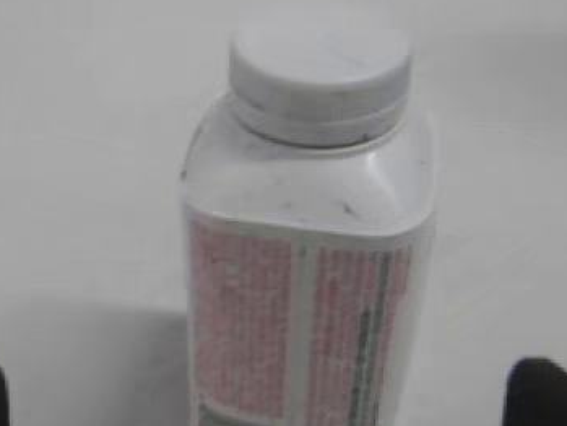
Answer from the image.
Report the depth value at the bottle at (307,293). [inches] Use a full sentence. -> Along the camera's viewing axis, the bottle at (307,293) is 6.9 inches out.
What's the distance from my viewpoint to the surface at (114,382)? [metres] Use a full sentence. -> The surface at (114,382) has a depth from the camera of 0.250 metres.
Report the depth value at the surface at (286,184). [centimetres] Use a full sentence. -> The distance between the lens and the surface at (286,184) is 16.2 centimetres.
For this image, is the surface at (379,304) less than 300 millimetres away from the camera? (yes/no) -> yes
